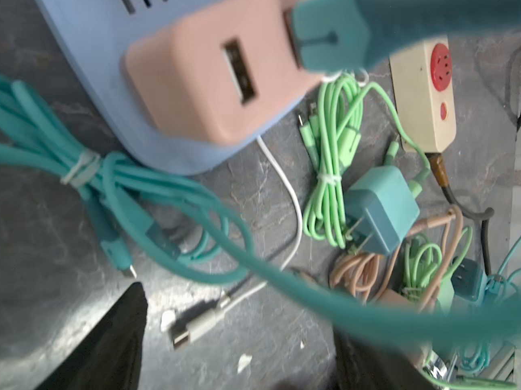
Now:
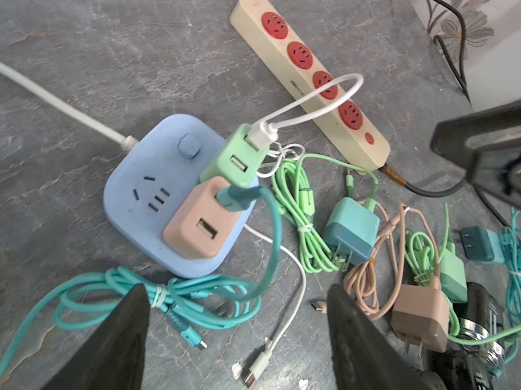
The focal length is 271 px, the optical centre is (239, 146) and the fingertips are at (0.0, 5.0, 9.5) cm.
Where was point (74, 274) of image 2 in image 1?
out of view
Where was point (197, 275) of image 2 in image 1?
[162, 168]
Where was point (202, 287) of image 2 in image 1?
[162, 190]
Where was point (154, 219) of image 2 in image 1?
[119, 25]
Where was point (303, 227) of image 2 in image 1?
[329, 176]
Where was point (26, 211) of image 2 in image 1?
out of view
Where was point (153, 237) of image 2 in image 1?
[105, 57]
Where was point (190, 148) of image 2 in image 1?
out of view
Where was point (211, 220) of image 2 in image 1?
[254, 60]
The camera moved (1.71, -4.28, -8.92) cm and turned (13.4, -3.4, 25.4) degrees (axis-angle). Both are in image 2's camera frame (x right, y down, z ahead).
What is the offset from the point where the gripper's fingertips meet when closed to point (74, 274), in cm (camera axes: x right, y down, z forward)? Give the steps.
Same point in image 1: out of view, so can't triangulate
Estimated depth ≈ 17.4 cm
Right of the camera ≈ -10.6 cm
Down from the camera ≈ 7.7 cm
Offset = (right, down, depth) − fingertips = (-10.6, 7.7, 17.4) − (0.0, 5.0, 9.5) = (-10.6, 2.7, 7.9) cm
Between the fingers? no
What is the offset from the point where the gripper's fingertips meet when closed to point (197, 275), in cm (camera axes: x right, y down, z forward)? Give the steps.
Same point in image 1: (162, 168)
Lens distortion: small, but non-square pixels can throw off triangulation
Estimated depth ≈ 18.1 cm
Right of the camera ≈ -2.8 cm
Down from the camera ≈ 8.1 cm
Offset = (right, down, depth) − fingertips = (-2.8, 8.1, 18.1) − (0.0, 5.0, 9.5) = (-2.8, 3.1, 8.6) cm
Between the fingers? no
